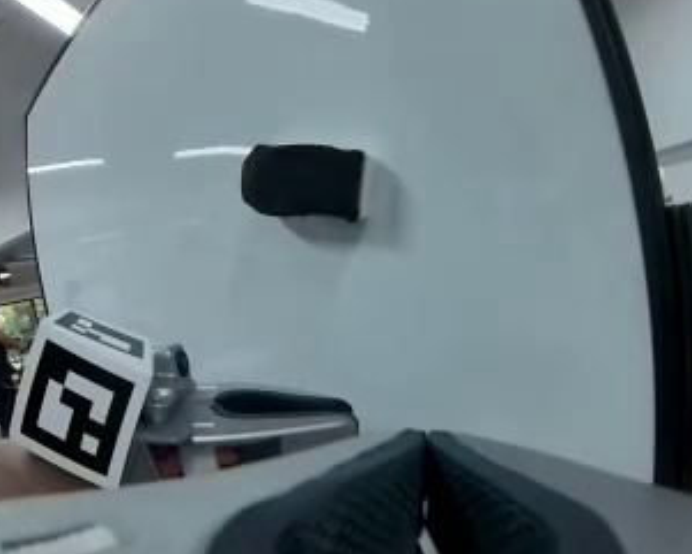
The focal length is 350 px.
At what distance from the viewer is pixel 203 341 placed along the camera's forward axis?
0.43 m

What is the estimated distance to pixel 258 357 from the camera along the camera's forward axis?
38.5 cm

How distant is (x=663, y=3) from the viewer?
148.4cm

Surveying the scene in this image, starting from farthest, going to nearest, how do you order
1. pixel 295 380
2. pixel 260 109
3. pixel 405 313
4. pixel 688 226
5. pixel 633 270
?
pixel 295 380 > pixel 260 109 > pixel 405 313 > pixel 633 270 > pixel 688 226

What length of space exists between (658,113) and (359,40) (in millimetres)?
3145

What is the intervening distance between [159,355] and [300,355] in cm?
15.8

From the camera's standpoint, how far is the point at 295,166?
267 mm

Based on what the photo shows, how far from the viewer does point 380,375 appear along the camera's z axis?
0.31 metres

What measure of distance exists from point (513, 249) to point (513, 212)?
27mm

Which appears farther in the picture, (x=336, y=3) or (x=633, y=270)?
(x=336, y=3)

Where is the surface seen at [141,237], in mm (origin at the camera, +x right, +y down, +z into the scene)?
(-289, -52, 473)

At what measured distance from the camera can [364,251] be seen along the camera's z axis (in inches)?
11.52

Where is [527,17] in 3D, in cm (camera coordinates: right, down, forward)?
(12.3, -19.1, 19.0)

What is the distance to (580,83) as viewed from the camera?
0.597ft

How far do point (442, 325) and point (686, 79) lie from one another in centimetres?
306.0

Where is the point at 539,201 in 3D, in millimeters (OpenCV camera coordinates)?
(133, -54, 213)

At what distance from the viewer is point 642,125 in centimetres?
16.3

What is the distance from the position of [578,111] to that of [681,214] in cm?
10.1

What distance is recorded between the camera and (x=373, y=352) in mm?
307

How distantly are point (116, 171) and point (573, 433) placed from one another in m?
0.66

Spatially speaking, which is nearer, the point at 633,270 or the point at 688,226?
the point at 688,226

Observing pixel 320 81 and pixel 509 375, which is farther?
pixel 320 81

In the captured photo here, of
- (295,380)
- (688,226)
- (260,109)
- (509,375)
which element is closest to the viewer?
(688,226)
